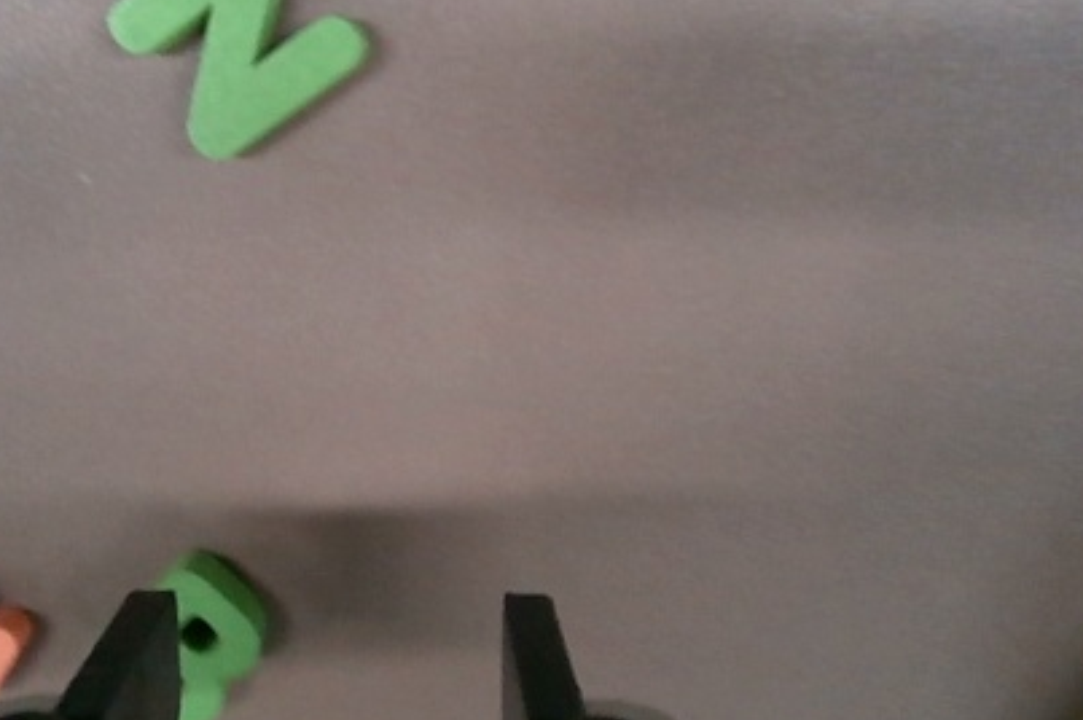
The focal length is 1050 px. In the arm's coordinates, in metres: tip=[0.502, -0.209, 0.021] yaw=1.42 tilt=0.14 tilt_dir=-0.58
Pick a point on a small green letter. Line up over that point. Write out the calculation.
Small green letter: pixel (208, 635)
Going straight down, the gripper lands at: (354, 590)
Error right in the image ≈ -0.027 m
Error up in the image ≈ -0.007 m
Image right, in the arm's axes = (cos(yaw), sin(yaw)) = (cos(1.42), sin(1.42)) = (0.150, 0.989)
Image up, in the arm's axes = (-sin(yaw), cos(yaw)) = (-0.989, 0.150)
Move = error right × image right + error up × image up = -0.027 × (0.150, 0.989) + (-0.007) × (-0.989, 0.150) = (0.003, -0.028) m
Goal = tip + move = (0.502, -0.209) + (0.003, -0.028) = (0.505, -0.237) m
Distance to move = √(0.003² + (-0.028)²) = 0.028 m
Lined up already (within 0.02 m)? 0.028 ≥ 0.02, so no
